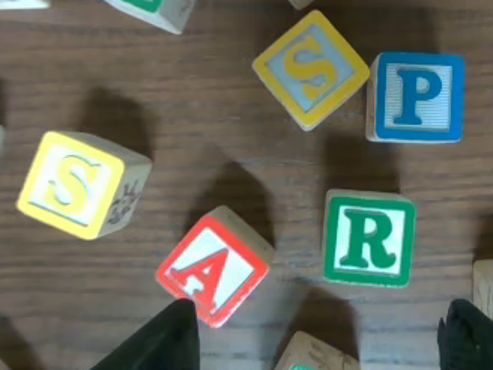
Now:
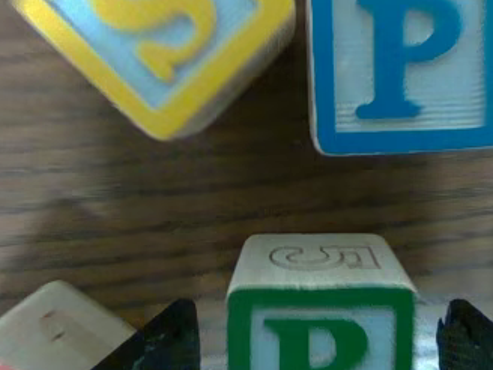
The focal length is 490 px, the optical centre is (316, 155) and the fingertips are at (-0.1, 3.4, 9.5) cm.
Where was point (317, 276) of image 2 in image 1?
[370, 194]
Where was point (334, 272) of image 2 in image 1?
[378, 194]
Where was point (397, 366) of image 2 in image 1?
[404, 239]
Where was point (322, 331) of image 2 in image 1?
[370, 219]
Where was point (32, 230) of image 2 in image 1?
[214, 178]
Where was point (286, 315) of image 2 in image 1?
[354, 209]
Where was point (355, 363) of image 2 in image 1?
[385, 236]
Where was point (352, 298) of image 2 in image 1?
[386, 204]
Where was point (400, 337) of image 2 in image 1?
[406, 225]
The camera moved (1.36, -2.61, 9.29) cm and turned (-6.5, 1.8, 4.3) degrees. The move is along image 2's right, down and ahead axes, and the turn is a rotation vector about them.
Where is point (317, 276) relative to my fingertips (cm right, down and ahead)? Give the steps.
Same point in image 1: (370, 194)
Lens distortion: small
Without the rotation = (370, 194) rotated by (6.5, -1.8, -4.3) degrees = (355, 135)
Shift in y = 135 - 276 = -141 px
Pixels from centre = 135 - 155 = -20 px
Depth = (focal length · move down - pixels from centre · move ahead) / shift = (490 · (-2.61) - (-20) · 9.29) / (-141) = (-1278.9 - (-185.8)) / (-141) = -1093.1 / (-141) = 7.8 cm
Right of the camera = (x - centre x) · depth / focal length = (317 - 316) · 7.8 / 490 = 0.0 cm
Down from the camera = (y - centre y) · depth / focal length = (276 - 155) · 7.8 / 490 = 1.9 cm
Offset = (right, down, depth) - fingertips = (0.0, 1.9, 7.8) - (-0.1, 3.4, 9.5) = (0.1, -1.5, -1.7) cm
Would closing now pinch that exact spot? no
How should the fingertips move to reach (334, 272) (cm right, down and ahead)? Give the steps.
Same point in image 1: (378, 194)
Lens distortion: small
Without the rotation = (378, 194) rotated by (6.5, -1.8, -4.3) degrees = (363, 134)
Shift in y = 134 - 272 = -138 px
Pixels from centre = 134 - 155 = -21 px
Depth = (focal length · move down - pixels from centre · move ahead) / shift = (490 · (-2.61) - (-21) · 9.29) / (-138) = (-1278.9 - (-195.09)) / (-138) = -1083.81 / (-138) = 7.9 cm
Right of the camera = (x - centre x) · depth / focal length = (334 - 316) · 7.9 / 490 = 0.3 cm
Down from the camera = (y - centre y) · depth / focal length = (272 - 155) · 7.9 / 490 = 1.9 cm
Offset = (right, down, depth) - fingertips = (0.3, 1.9, 7.9) - (-0.1, 3.4, 9.5) = (0.4, -1.5, -1.6) cm
Would closing now pinch that exact spot? no
